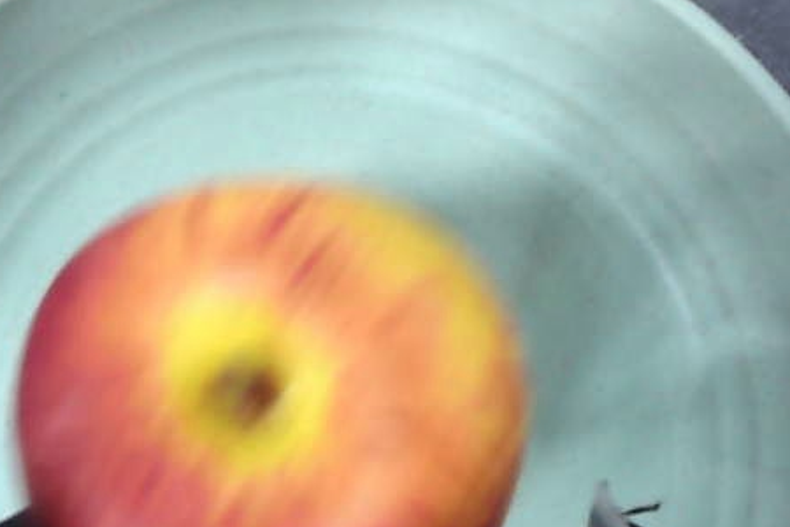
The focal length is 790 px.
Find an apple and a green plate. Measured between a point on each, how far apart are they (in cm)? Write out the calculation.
Apple: at (271, 404), depth ≈ 9.0 cm
Green plate: at (673, 236), depth ≈ 14.5 cm
Difference in the image plane ≈ 7.5 cm
Depth difference = 14.5 - 9.0 = 5.5 cm
Total distance = √(difference in the image plane² + depth difference²) = √(7.5² + 5.5²) = 9.3 cm
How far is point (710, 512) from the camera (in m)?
0.145
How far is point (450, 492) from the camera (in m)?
0.091
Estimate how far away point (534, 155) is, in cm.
14.8
